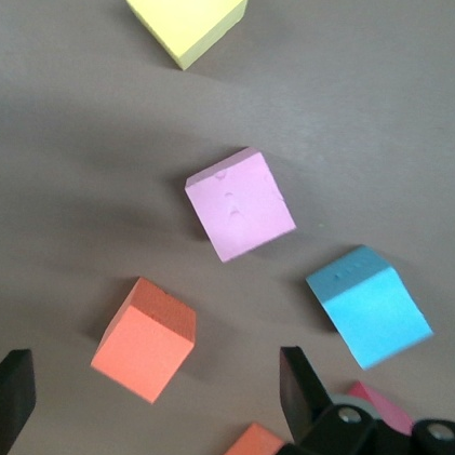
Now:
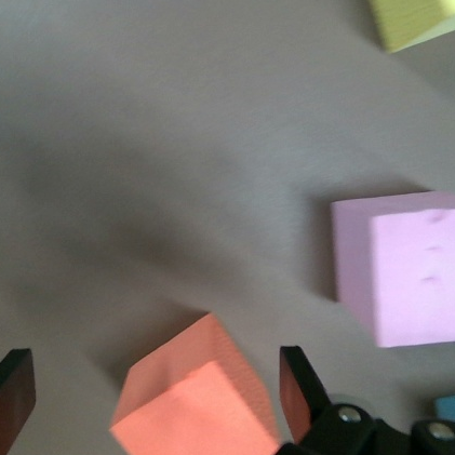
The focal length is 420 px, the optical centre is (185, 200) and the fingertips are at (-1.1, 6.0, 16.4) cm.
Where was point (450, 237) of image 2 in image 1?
[233, 184]
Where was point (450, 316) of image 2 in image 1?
[254, 229]
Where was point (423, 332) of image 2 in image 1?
[243, 244]
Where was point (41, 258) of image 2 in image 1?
[26, 280]
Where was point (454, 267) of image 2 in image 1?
[244, 200]
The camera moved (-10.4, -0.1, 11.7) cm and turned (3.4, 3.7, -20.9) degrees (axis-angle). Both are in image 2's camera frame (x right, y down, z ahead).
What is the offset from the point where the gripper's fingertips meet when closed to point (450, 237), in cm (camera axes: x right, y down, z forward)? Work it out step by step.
Match in image 1: (233, 184)
Lens distortion: small
With the camera's turn undone = (233, 184) rotated by (-3.4, -3.7, 20.9) degrees = (204, 222)
Parallax in x = 204 − 450 = -246 px
Pixels from centre = 204 − 185 = 19 px
Depth = (focal length × move right − pixels from centre × move ahead) / parallax = (420 × (-10.4) − 19 × 11.7) / (-246) = (-4368 − 222.3) / (-246) = -4590.3 / (-246) = 18.7 cm
Right of the camera = (x − centre x) × depth / focal length = (450 − 185) × 18.7 / 420 = 11.8 cm
Down from the camera = (y − centre y) × depth / focal length = (237 − 200) × 18.7 / 420 = 1.6 cm
From the fingertips = (right, down, depth) − fingertips = (11.8, 1.6, 18.7) − (-1.1, 6.0, 16.4) = (12.9, -4.4, 2.3) cm
Between the fingers? no
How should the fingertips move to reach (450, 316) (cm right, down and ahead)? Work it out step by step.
Match in image 1: (254, 229)
Lens distortion: small
With the camera's turn undone = (254, 229) rotated by (-3.4, -3.7, 20.9) degrees = (208, 271)
Parallax in x = 208 − 450 = -242 px
Pixels from centre = 208 − 185 = 23 px
Depth = (focal length × move right − pixels from centre × move ahead) / parallax = (420 × (-10.4) − 23 × 11.7) / (-242) = (-4368 − 269.1) / (-242) = -4637.1 / (-242) = 19.2 cm
Right of the camera ≈ 12.3 cm
Down from the camera ≈ 5.4 cm
From the fingertips = (right, down, depth) − fingertips = (12.3, 5.4, 19.2) − (-1.1, 6.0, 16.4) = (13.4, -0.6, 2.8) cm
Between the fingers? no
